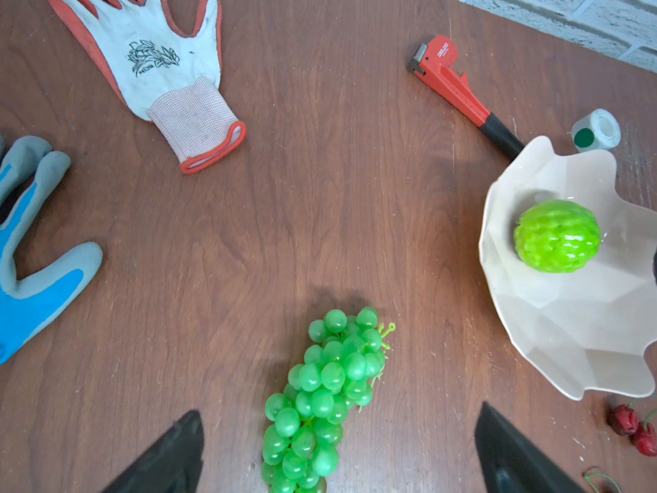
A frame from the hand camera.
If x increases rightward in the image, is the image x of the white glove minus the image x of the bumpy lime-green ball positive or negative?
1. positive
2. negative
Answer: 2
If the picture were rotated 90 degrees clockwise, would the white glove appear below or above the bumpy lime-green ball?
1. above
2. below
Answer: 1
